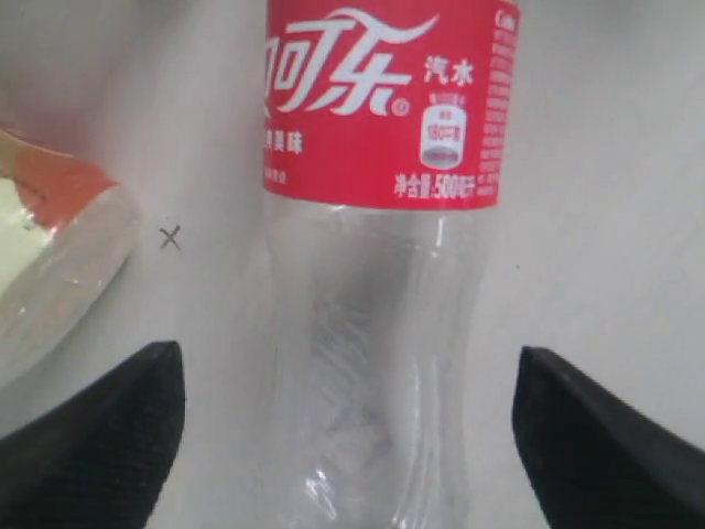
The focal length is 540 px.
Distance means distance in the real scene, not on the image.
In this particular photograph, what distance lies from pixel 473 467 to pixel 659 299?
8.7 centimetres

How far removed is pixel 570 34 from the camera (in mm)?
170

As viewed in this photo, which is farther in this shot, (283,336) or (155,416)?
(283,336)

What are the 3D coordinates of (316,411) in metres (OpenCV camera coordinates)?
(-0.012, 0.061, 0.193)

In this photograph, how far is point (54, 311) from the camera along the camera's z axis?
0.148 metres

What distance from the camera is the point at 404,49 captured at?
0.106m

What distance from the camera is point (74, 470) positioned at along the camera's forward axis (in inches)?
2.95

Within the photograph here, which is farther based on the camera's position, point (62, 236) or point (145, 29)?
point (145, 29)

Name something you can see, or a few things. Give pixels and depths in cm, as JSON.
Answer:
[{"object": "yellow bottle", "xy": [50, 270], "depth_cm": 13.2}]

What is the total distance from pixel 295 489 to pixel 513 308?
0.102 m

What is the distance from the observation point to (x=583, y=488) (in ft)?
0.298

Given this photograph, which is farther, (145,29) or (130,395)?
(145,29)

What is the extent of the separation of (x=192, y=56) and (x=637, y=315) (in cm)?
17.0

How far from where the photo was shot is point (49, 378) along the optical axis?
0.622 feet

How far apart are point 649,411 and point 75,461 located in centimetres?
18.8

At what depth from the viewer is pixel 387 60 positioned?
106mm

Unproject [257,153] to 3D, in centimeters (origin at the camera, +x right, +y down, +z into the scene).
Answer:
(-3.0, -2.8, 17.6)

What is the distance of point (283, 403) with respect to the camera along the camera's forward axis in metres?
0.192
